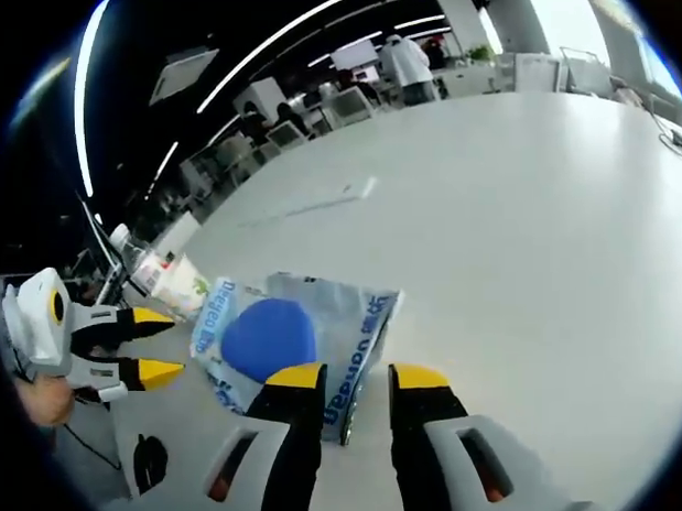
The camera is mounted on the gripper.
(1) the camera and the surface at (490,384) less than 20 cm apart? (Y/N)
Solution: Y.
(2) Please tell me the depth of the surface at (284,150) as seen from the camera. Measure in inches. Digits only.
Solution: 111.7
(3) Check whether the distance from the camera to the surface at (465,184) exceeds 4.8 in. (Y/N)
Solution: Y.
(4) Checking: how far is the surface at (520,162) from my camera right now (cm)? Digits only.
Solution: 20.2
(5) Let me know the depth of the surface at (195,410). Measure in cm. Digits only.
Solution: 16.1
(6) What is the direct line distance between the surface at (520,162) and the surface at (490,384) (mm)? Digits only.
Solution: 255
